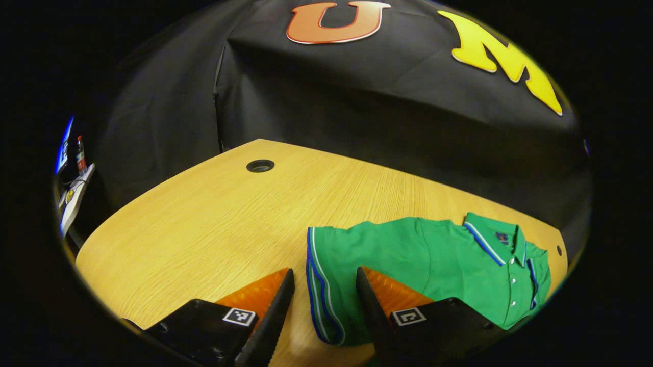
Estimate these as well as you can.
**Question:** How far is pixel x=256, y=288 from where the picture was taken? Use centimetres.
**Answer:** 8.1 centimetres

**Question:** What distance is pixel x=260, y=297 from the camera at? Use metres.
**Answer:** 0.071 metres

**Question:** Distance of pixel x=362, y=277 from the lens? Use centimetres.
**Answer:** 10.4 centimetres

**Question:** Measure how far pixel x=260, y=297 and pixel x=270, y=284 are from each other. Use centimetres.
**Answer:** 1.9 centimetres

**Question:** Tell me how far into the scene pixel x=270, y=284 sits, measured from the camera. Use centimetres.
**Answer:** 9.0 centimetres

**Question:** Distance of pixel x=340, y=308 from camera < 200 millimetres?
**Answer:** yes

